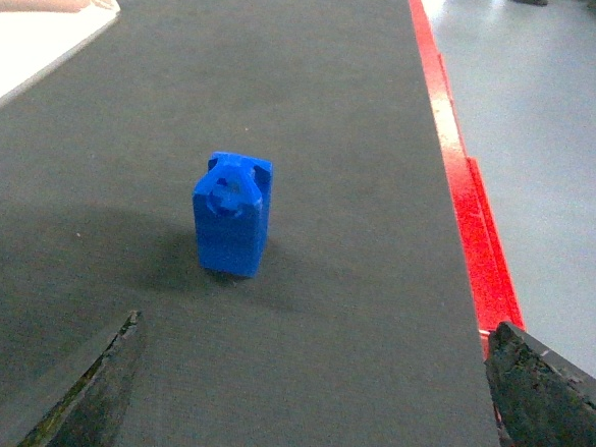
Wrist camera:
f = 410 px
> Which way does the red strip slide in the picture if it's pulled toward the blue block seen at (232, 194), right or left?
[A] right [B] left
[B] left
> Pushing the blue block seen at (232, 194) in a straight line until it touches the red strip: which way does the blue block seen at (232, 194) travel in the camera's view, right or left?
[A] left [B] right
[B] right
